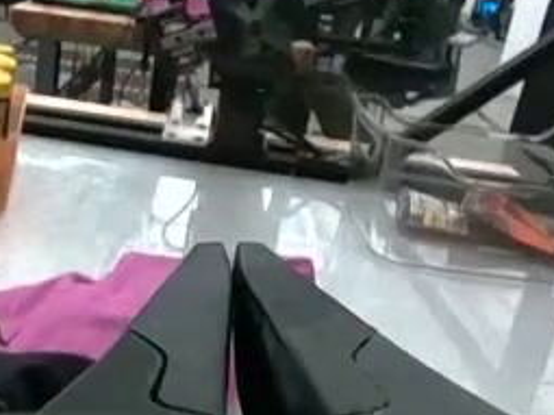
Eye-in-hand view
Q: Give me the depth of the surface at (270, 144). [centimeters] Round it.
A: ~78 cm
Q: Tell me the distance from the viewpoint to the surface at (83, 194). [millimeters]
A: ~624 mm
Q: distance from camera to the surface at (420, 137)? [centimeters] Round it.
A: ~75 cm
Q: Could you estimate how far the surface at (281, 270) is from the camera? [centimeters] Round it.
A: ~10 cm
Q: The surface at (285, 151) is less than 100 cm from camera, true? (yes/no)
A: Yes
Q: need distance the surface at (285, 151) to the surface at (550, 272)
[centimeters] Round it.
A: ~29 cm
